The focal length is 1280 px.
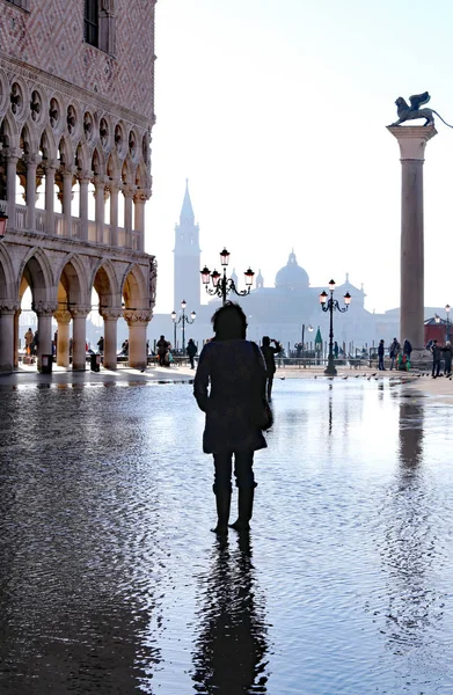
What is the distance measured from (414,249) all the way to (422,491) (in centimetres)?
3907

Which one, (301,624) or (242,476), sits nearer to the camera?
(301,624)

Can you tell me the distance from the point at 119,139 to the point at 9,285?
33.1ft

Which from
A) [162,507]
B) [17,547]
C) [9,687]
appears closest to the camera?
[9,687]

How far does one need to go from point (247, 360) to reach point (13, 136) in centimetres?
3190

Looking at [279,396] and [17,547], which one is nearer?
[17,547]

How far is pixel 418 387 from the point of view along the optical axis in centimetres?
3378

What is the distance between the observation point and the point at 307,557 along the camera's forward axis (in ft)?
22.8

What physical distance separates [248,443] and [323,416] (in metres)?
12.6

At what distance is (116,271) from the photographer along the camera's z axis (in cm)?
4550

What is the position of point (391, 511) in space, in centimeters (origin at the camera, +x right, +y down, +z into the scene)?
(114, 114, 888)

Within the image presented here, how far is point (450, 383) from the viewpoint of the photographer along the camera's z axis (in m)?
37.0

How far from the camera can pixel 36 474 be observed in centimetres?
1105

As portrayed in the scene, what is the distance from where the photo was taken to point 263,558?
22.7ft

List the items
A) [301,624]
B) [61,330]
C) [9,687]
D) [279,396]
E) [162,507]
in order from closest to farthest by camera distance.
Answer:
[9,687], [301,624], [162,507], [279,396], [61,330]

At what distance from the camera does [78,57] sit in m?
42.4

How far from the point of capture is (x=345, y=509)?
901cm

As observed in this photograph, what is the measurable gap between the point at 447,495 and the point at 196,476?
7.64 feet

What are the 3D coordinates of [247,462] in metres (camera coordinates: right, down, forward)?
(0.13, 0.69, 7.69)

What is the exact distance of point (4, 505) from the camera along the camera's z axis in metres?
9.02

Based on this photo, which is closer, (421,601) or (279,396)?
(421,601)

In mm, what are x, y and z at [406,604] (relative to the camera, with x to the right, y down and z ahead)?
(808, 1155, 5754)

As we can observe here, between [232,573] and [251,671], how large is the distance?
1857 mm
